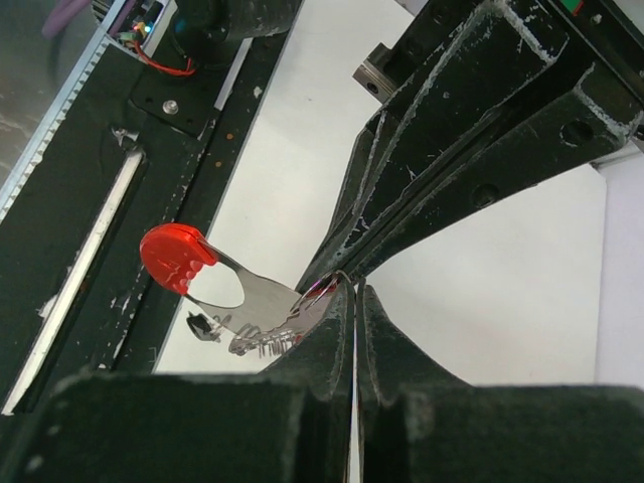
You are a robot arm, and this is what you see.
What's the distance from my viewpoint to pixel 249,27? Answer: 37.0 cm
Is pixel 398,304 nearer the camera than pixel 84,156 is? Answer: no
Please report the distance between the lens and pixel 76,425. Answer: 3.3 cm
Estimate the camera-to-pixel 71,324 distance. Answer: 37.7 cm
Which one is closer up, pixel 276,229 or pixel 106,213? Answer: pixel 106,213
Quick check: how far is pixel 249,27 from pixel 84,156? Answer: 18.3 cm
